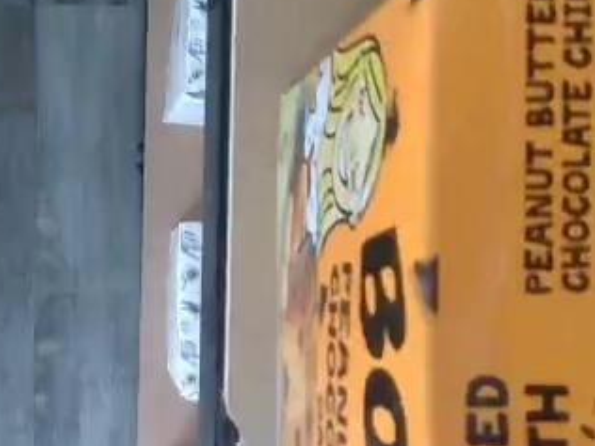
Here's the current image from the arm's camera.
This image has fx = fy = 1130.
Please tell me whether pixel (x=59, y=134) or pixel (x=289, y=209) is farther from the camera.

Pixel (x=59, y=134)

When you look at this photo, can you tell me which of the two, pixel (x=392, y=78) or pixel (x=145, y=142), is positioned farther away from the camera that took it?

Pixel (x=145, y=142)

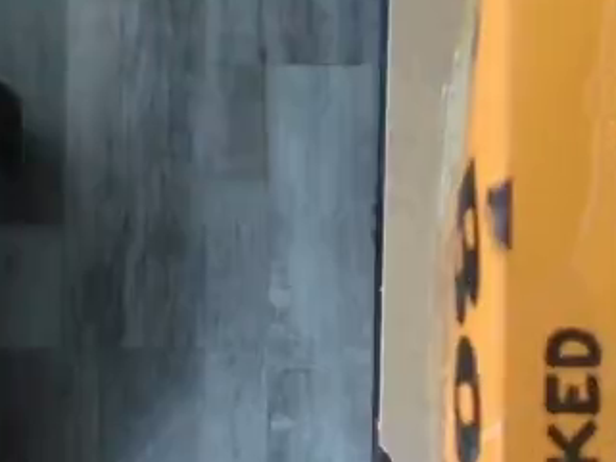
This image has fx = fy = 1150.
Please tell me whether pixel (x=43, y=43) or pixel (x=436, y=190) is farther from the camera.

Pixel (x=43, y=43)

